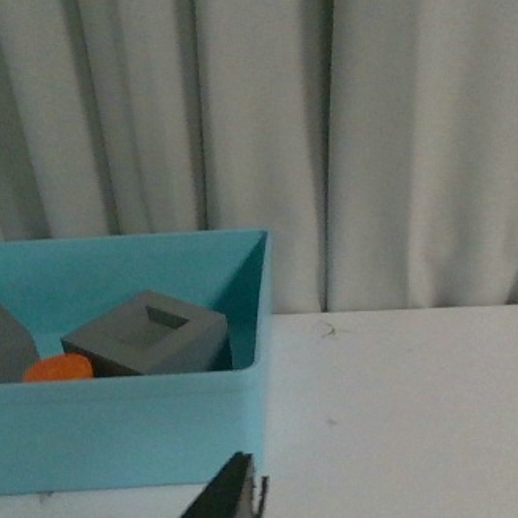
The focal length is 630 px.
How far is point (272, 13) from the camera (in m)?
0.495
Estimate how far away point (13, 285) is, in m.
0.598
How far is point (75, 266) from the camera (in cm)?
59.2
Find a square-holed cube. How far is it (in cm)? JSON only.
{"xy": [157, 332], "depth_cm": 49.3}
